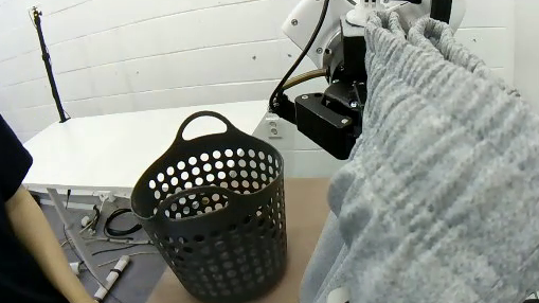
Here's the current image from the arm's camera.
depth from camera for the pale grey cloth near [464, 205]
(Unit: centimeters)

7.9 centimeters

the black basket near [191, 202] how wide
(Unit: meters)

0.275 meters

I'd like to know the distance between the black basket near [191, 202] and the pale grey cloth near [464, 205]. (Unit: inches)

24.0 inches

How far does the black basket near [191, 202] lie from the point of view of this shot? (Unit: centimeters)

62.6 centimeters

